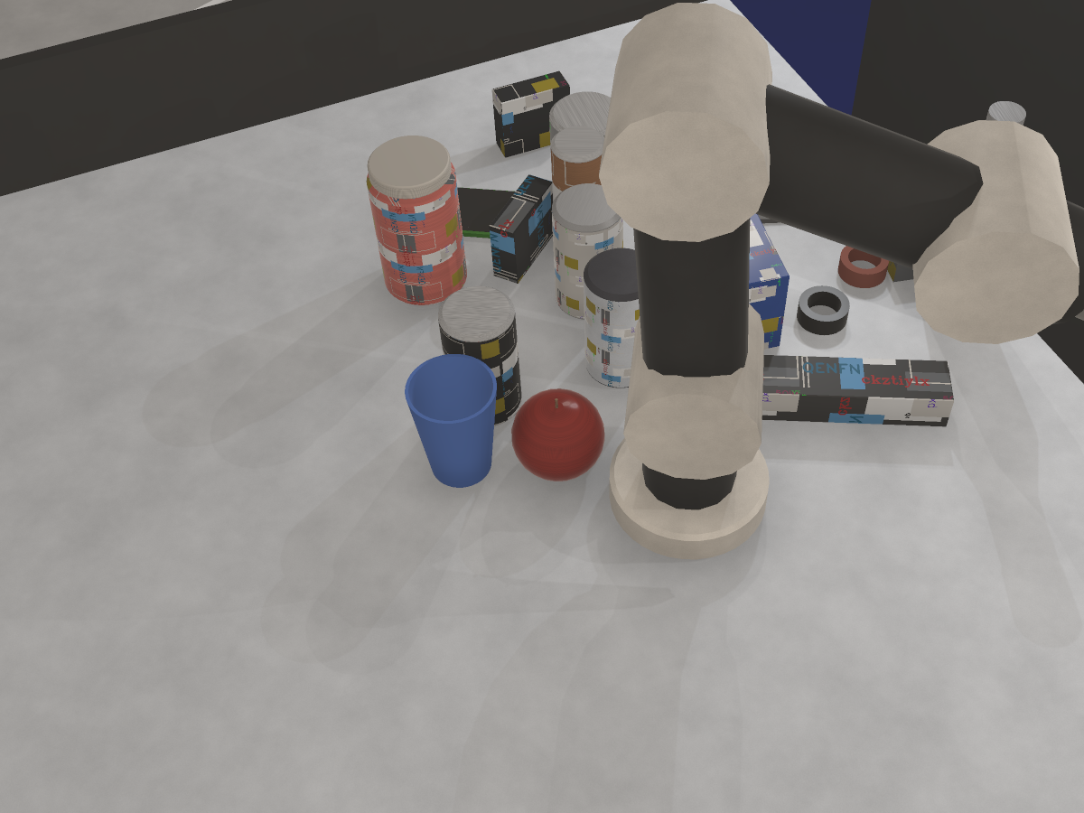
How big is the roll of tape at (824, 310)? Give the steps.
Real span ≈ 4.7 cm
Edges: (797, 305), (847, 315)
Span in pixels = √((847 − 797)² + (315 − 305)²) = 51 px
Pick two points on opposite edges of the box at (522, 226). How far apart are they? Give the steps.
Real span ≈ 10.0 cm
Edges: (493, 268), (552, 187)
Span in pixels = √((552 − 493)² + (268 − 187)²) = 100 px
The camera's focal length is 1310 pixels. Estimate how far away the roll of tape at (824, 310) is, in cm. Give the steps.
Distance from the camera = focal length × real span / span in pixels = 1310 × 4.7 / 51 = 120.7 cm
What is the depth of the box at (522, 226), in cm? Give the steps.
Distance from the camera = focal length × real span / span in pixels = 1310 × 10.0 / 100 = 131.0 cm
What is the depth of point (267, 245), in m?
1.36
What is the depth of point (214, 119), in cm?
152.9
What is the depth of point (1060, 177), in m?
0.88
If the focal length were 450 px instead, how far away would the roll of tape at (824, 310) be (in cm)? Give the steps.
Distance from the camera = focal length × real span / span in pixels = 450 × 4.7 / 51 = 41.5 cm
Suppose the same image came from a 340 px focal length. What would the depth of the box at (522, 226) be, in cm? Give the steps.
Distance from the camera = focal length × real span / span in pixels = 340 × 10.0 / 100 = 34.0 cm
